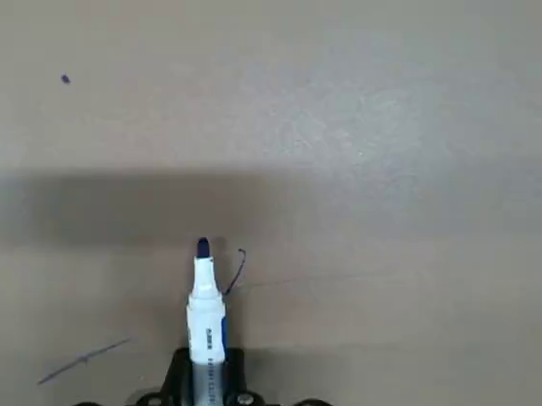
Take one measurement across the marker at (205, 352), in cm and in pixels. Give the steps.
True size ≈ 1.3 cm
Edge pixels: (189, 352), (224, 352)
Size in the image = 224 − 189 = 35 px
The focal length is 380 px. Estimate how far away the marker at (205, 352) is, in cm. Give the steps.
Depth = focal length × true size ÷ size in the image = 380 × 1.3 ÷ 35 = 14.1 cm
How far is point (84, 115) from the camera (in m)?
0.142
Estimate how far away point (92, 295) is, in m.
0.153
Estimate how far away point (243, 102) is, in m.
0.140
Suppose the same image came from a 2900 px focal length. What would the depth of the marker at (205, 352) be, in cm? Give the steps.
Depth = focal length × true size ÷ size in the image = 2900 × 1.3 ÷ 35 = 107.7 cm
